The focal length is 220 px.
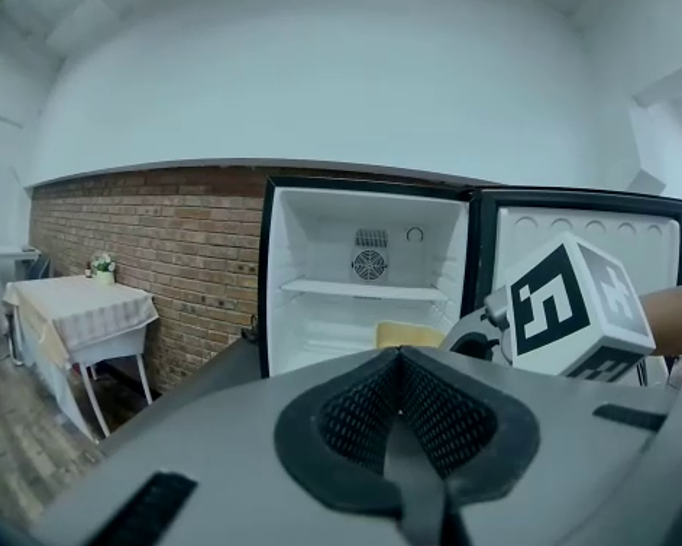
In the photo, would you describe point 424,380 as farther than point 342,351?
No

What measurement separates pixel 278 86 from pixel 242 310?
1.052 m

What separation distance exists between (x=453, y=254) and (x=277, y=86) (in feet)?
3.426

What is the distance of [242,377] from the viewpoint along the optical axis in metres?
0.568

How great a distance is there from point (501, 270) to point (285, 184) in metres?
0.433

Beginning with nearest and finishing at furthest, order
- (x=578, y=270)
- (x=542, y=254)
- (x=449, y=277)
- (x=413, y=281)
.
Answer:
(x=578, y=270) < (x=542, y=254) < (x=449, y=277) < (x=413, y=281)

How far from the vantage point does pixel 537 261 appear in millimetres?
102

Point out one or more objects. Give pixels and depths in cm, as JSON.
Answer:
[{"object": "fridge", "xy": [361, 261], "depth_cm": 62.2}]

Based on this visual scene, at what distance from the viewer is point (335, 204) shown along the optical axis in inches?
19.07

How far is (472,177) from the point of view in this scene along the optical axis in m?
0.734

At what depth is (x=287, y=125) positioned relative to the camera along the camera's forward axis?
0.814 metres

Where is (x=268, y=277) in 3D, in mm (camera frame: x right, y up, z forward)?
(-146, -10, 447)

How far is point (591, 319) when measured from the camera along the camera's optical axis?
58mm

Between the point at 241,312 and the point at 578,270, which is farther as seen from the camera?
the point at 241,312

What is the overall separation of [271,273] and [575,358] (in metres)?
0.456

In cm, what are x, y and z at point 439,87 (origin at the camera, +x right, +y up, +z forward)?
(39.9, 82.3, 69.3)

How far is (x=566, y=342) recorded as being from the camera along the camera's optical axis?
0.069 m

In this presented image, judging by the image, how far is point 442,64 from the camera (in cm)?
67.1
